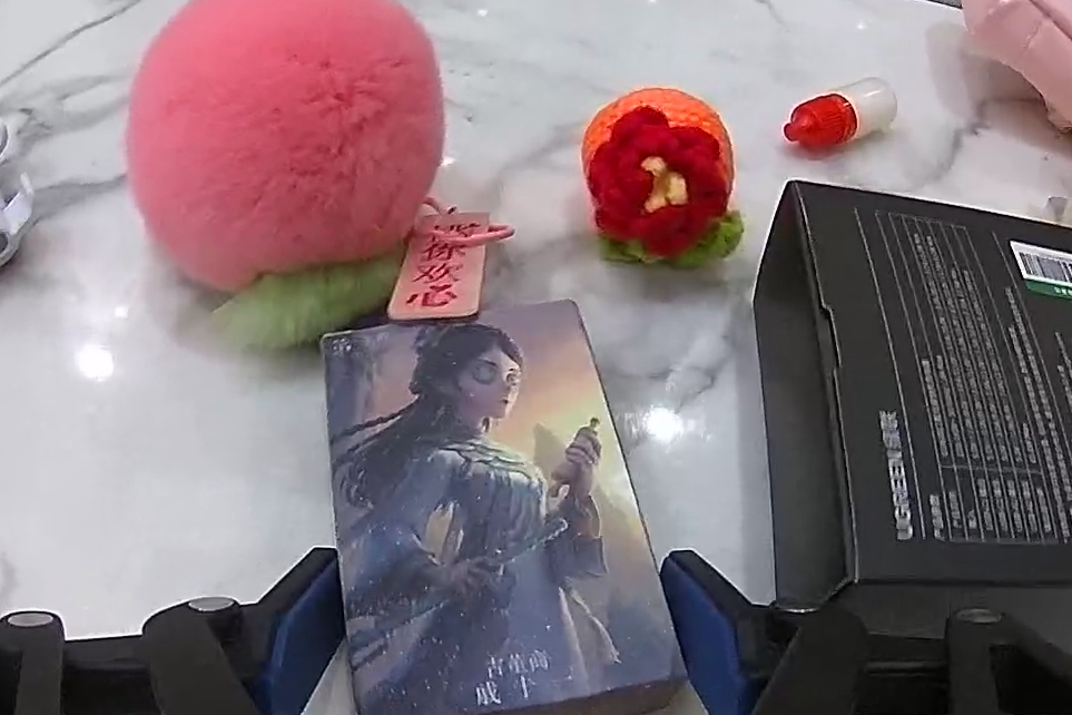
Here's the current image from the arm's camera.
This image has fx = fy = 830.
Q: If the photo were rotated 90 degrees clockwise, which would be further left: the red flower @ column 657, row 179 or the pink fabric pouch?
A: The red flower.
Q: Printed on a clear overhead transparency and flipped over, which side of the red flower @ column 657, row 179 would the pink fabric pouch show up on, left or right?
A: Left.
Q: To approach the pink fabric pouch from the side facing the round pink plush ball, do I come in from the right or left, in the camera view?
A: Left.
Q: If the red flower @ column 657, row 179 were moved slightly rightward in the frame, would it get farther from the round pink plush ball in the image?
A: Yes.
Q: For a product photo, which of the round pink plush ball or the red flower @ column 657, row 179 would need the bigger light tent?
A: The round pink plush ball.
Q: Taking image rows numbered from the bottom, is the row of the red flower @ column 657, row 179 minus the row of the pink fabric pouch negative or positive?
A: Negative.
